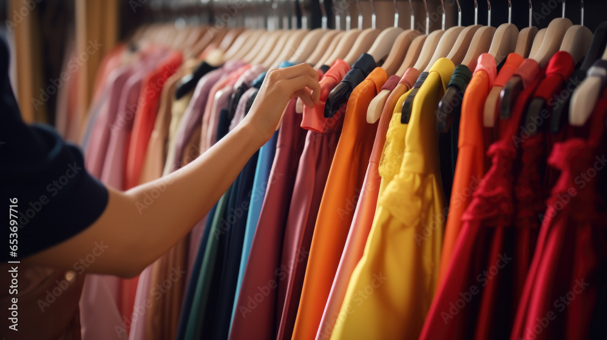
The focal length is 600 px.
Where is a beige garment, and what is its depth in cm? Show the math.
Location: (163, 127)
Edge pixels: (146, 181), (186, 61)
Span in pixels = sqrt((186 - 146)^2 + (181 - 61)^2) = 126 px
Real span ≈ 26.6 cm
Distance = focal length * real span / span in pixels = 600 * 26.6 / 126 = 126.7 cm
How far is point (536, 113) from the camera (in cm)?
75.5
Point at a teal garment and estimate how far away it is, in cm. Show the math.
Location: (255, 206)
Edge pixels: (230, 326), (277, 131)
Span in pixels = sqrt((277 - 230)^2 + (326 - 131)^2) = 201 px
Real span ≈ 33.6 cm
Distance = focal length * real span / span in pixels = 600 * 33.6 / 201 = 100.3 cm
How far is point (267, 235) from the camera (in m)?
0.96
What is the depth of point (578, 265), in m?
0.73
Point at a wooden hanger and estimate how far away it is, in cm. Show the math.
Location: (391, 70)
Edge pixels: (369, 122), (409, 30)
Span in pixels = sqrt((409 - 369)^2 + (122 - 30)^2) = 100 px
Real span ≈ 17.4 cm
Distance = focal length * real span / span in pixels = 600 * 17.4 / 100 = 104.4 cm
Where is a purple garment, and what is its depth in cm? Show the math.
Location: (122, 133)
Edge pixels: (108, 185), (136, 72)
Span in pixels = sqrt((136 - 108)^2 + (185 - 72)^2) = 116 px
Real span ≈ 26.3 cm
Distance = focal length * real span / span in pixels = 600 * 26.3 / 116 = 136.0 cm
